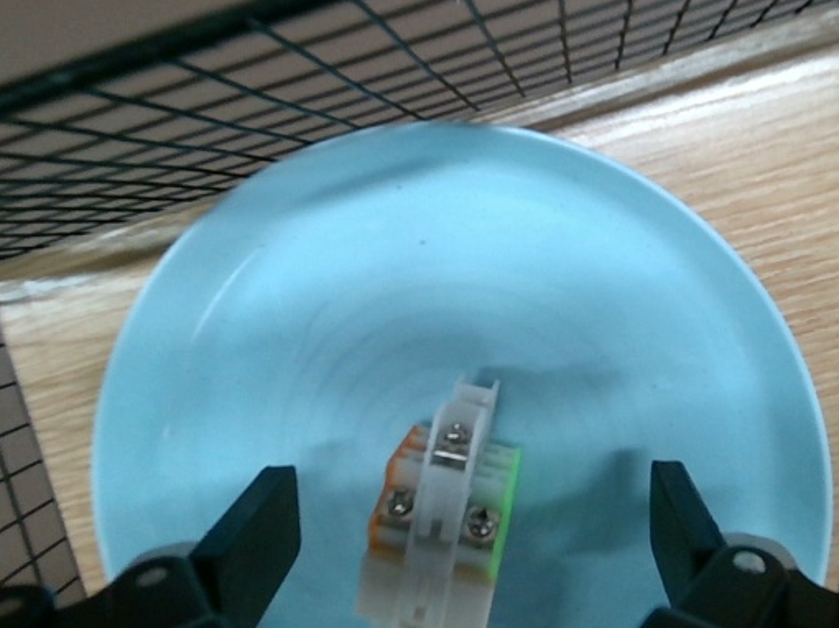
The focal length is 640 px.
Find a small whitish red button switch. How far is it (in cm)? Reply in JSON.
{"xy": [443, 505], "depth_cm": 14.8}
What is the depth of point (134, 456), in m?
0.175
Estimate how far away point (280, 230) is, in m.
0.172
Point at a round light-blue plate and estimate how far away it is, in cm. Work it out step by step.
Pixel: (481, 285)
Endpoints: (106, 375), (808, 375)
Apparent size = 808 - 106 = 702 px
Actual size: about 18.3 cm
Distance = focal length * actual size / apparent size = 640 * 18.3 / 702 = 16.7 cm
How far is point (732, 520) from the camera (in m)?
0.177
